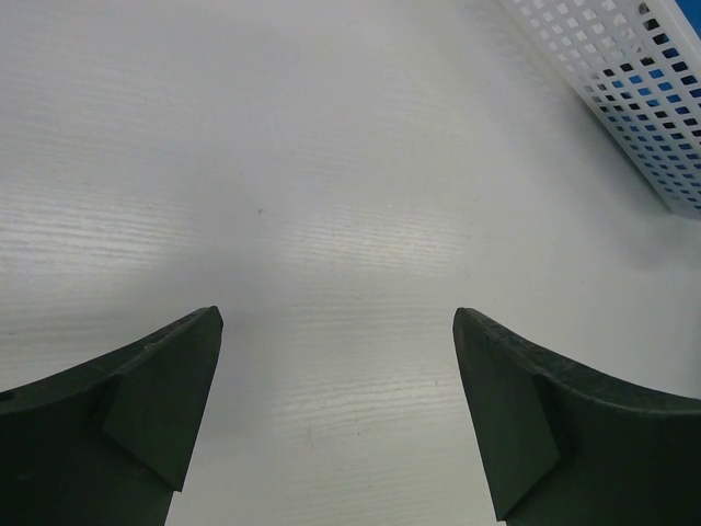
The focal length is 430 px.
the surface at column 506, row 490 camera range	10 cm
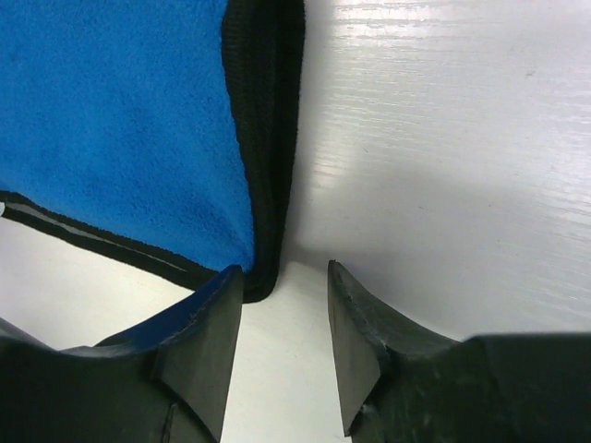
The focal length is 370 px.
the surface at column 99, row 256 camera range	23 cm
